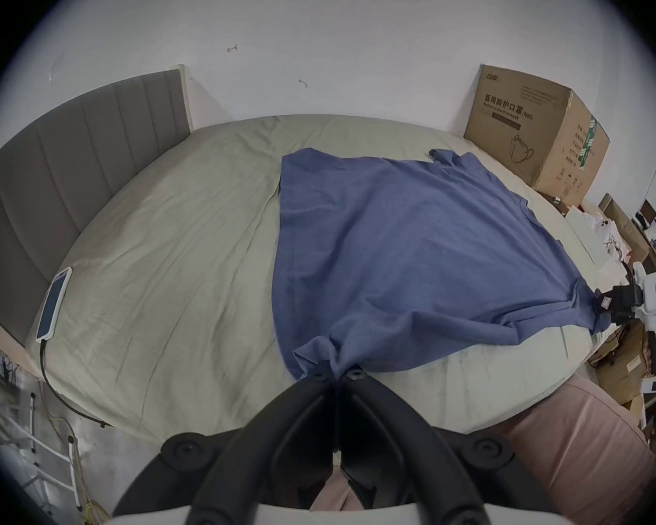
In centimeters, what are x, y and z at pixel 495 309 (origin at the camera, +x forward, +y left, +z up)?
(20.4, -20.0, -5.4)

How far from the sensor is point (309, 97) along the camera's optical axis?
33.48 inches

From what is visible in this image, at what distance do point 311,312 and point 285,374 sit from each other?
6.4 cm

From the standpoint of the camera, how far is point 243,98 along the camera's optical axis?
0.809m

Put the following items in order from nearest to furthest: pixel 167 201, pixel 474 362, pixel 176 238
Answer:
1. pixel 474 362
2. pixel 176 238
3. pixel 167 201

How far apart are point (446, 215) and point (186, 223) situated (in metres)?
0.426

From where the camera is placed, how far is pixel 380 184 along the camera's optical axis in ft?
1.189

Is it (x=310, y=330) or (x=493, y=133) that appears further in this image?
(x=493, y=133)

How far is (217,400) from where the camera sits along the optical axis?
14.3cm

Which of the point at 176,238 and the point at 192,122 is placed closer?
the point at 176,238

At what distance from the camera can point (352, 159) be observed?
0.424 m

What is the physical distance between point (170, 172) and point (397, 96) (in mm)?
1049

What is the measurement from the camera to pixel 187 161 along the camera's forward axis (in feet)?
1.639

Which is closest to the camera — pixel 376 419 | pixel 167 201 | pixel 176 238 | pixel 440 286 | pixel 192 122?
pixel 376 419

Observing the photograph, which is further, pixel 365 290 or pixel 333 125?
pixel 333 125

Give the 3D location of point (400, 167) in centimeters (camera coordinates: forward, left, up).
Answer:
(41.8, -15.3, 20.5)

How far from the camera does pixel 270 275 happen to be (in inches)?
9.22

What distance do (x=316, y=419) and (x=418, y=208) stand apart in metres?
0.329

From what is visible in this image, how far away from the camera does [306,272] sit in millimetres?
231

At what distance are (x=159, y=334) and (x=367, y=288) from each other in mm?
232

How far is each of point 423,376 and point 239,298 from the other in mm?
199

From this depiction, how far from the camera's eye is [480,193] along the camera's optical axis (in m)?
0.400

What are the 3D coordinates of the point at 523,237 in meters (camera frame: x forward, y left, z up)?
(0.315, -0.390, 0.056)
